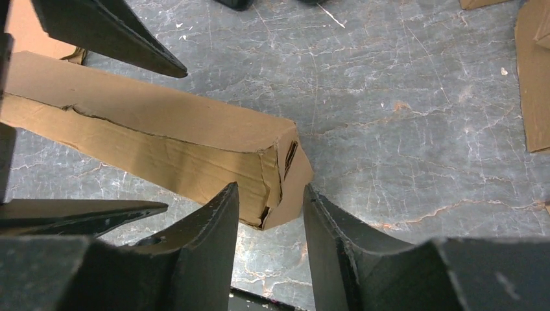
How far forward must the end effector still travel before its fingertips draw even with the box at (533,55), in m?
Close to 0.199 m.
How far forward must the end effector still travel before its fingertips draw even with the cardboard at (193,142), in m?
Close to 0.018 m.
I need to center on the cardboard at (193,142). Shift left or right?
That's left.
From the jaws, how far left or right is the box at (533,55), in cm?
Should be 28.8 cm right.
